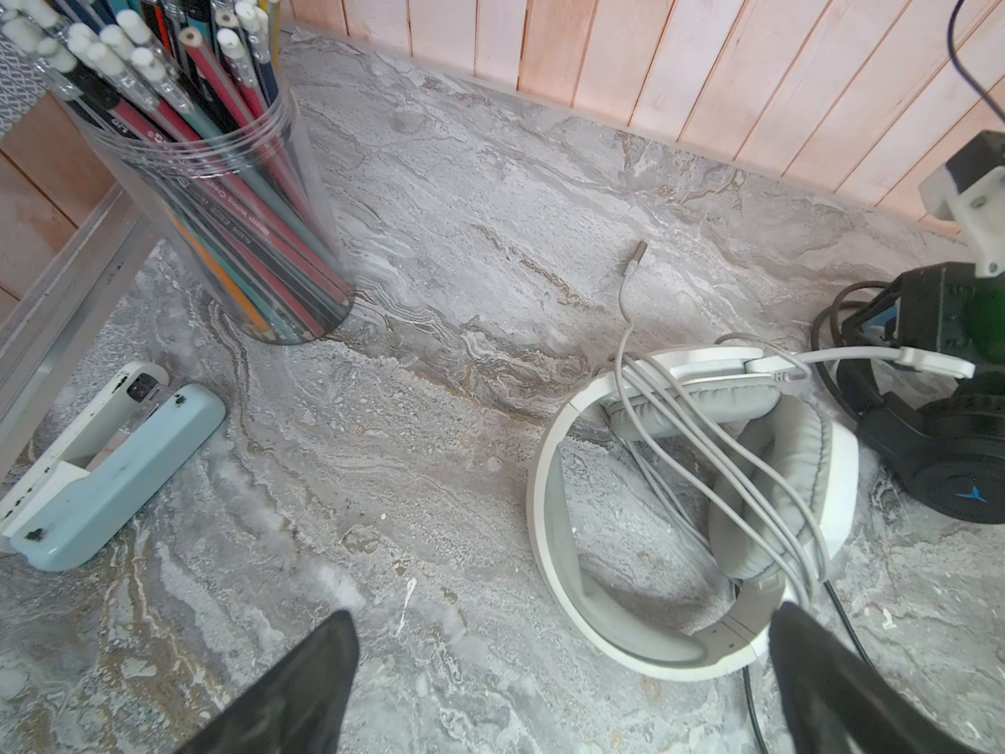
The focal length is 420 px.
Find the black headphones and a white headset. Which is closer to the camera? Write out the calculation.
Black headphones: pixel (991, 451), depth ≈ 30.1 cm
White headset: pixel (782, 493), depth ≈ 23.6 cm
Depths: 23.6 < 30.1
Answer: white headset
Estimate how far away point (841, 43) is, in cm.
42.6
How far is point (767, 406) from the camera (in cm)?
26.4
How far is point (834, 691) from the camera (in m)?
0.072
